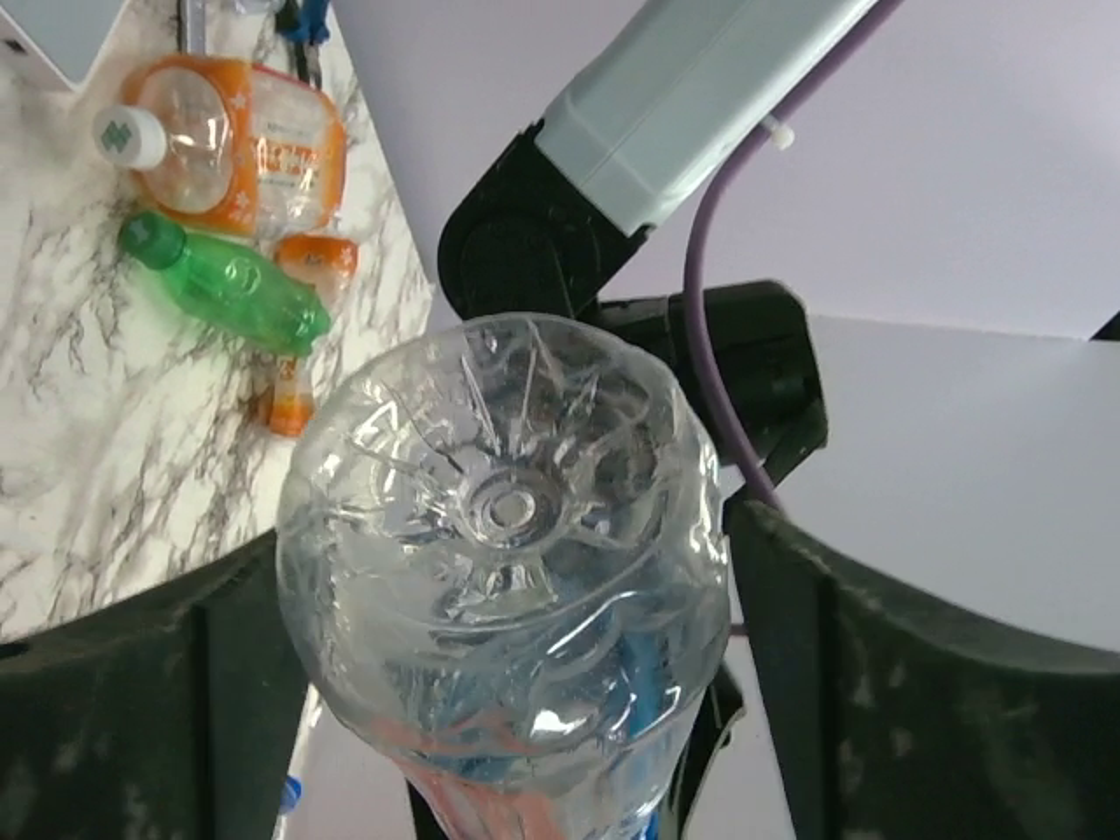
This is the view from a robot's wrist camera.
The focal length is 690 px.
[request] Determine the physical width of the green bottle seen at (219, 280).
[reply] 5.7 cm
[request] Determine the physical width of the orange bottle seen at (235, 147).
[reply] 9.9 cm
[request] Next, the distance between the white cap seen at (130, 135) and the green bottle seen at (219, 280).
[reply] 10.5 cm
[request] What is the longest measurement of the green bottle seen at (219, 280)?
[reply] 16.0 cm
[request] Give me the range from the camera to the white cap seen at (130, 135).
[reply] 34.7 cm
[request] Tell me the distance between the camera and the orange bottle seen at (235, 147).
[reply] 40.2 cm
